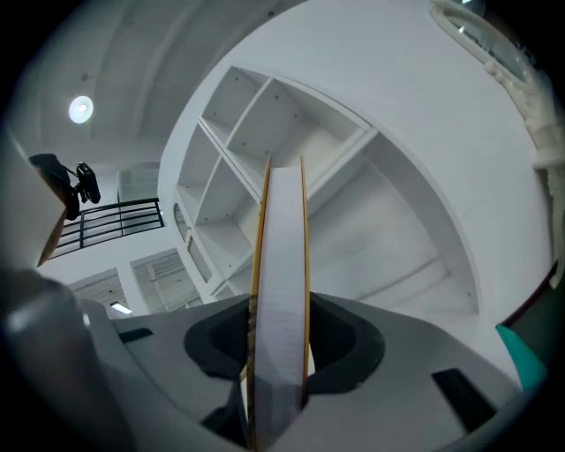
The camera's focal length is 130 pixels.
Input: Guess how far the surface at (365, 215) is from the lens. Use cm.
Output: Maybe 43.7 cm.
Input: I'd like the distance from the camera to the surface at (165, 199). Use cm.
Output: About 181.1 cm from the camera.
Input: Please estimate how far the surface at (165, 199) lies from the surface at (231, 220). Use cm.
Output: About 201.0 cm, straight-line.
